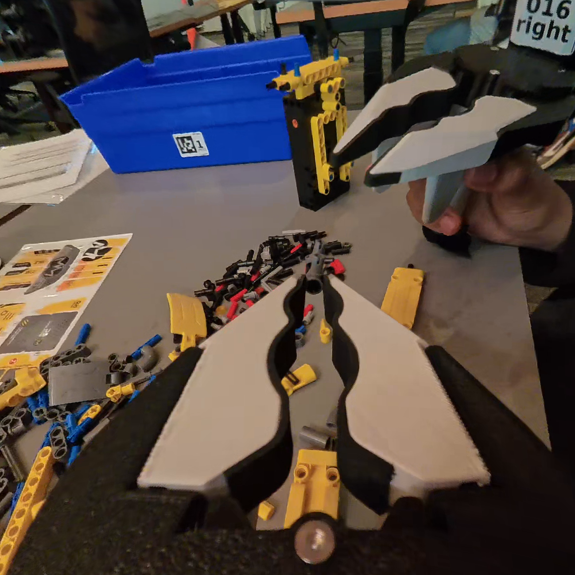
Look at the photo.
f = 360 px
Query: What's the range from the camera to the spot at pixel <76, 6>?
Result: The camera is 173.2 centimeters from the spot at pixel <76, 6>.
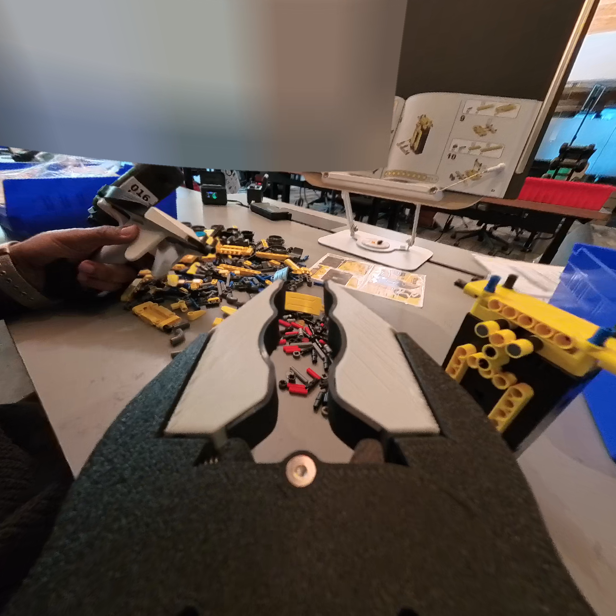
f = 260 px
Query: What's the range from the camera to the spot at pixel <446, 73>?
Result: The camera is 38.9 centimeters from the spot at pixel <446, 73>.
